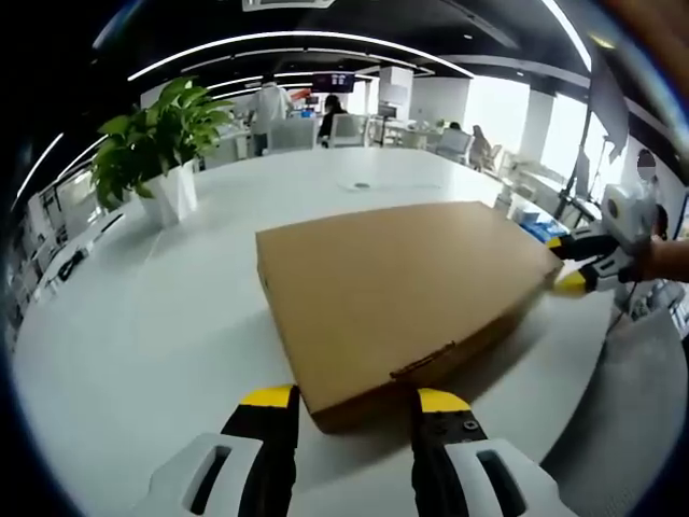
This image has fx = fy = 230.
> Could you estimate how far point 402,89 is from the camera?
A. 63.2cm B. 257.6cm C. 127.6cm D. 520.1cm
B. 257.6cm
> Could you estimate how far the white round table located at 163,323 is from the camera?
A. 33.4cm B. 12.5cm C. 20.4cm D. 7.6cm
C. 20.4cm
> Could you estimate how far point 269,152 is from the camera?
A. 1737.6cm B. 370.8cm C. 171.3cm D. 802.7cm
C. 171.3cm
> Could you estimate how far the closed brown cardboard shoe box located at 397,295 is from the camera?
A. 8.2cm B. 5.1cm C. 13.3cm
C. 13.3cm
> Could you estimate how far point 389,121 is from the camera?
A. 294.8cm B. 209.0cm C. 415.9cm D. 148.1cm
A. 294.8cm
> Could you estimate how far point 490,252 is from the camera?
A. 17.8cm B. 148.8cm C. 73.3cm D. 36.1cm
A. 17.8cm
